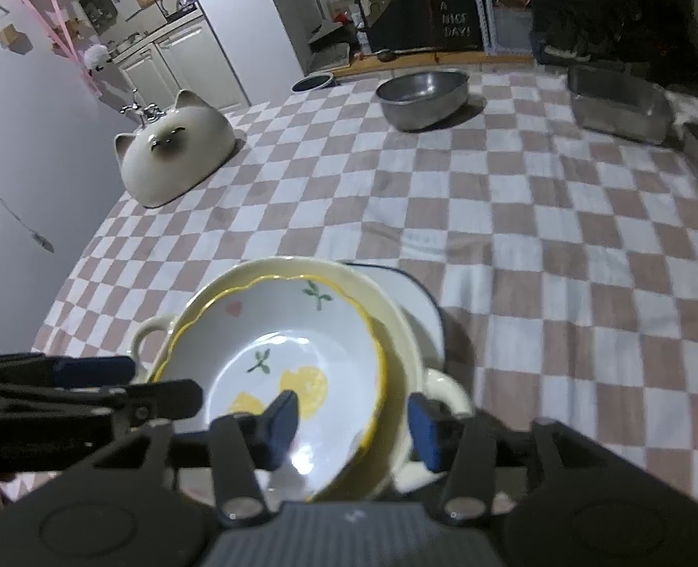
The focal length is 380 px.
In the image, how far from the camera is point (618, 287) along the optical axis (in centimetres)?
22.8

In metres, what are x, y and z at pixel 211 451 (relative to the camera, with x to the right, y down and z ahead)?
(-0.030, 0.036, 0.071)

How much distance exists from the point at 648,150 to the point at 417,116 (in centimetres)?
27.1

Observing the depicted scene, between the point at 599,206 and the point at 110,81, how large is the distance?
131.1cm

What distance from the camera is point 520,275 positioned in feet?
0.849

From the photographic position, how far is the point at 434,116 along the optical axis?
0.391 meters

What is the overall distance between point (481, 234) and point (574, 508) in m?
0.267

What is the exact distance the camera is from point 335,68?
195.0 cm

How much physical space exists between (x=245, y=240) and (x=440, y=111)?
25.8 cm

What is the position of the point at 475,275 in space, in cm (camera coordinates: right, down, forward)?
(9.5, -0.7, 27.0)

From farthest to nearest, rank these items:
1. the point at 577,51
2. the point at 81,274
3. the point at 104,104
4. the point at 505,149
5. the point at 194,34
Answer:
the point at 194,34
the point at 577,51
the point at 104,104
the point at 81,274
the point at 505,149

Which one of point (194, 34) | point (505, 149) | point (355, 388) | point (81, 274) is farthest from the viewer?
point (194, 34)

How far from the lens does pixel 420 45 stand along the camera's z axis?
1734mm

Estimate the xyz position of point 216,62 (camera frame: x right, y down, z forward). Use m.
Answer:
(-0.834, -1.409, 1.977)

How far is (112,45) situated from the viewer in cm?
222.7

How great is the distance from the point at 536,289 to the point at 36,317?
1.093 metres

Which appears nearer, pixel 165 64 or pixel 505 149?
pixel 505 149

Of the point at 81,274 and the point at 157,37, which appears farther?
the point at 157,37

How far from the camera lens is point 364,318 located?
8.02 inches

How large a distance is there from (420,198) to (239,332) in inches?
7.92

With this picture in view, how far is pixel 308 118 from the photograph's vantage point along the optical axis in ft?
1.646

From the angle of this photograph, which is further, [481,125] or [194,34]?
[194,34]

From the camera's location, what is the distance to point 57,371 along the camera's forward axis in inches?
5.75
